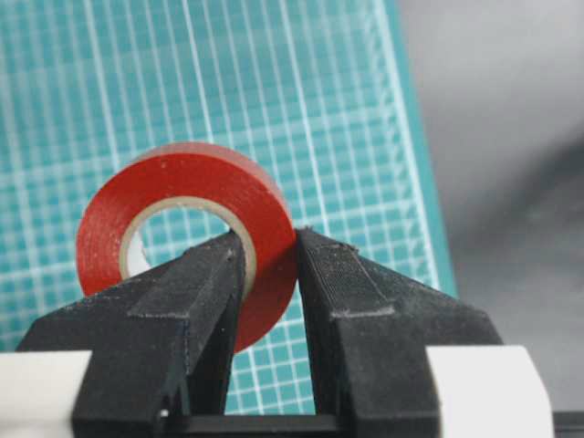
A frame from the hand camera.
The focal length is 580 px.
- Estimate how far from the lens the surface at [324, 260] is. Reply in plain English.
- The surface at [324, 260] sits 4.9in from the camera.
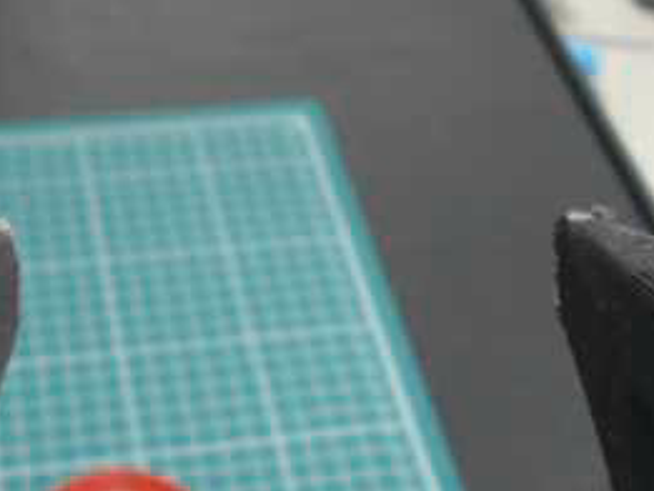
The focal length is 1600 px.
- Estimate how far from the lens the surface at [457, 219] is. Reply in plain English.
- The surface at [457, 219] sits 26.6in from the camera.
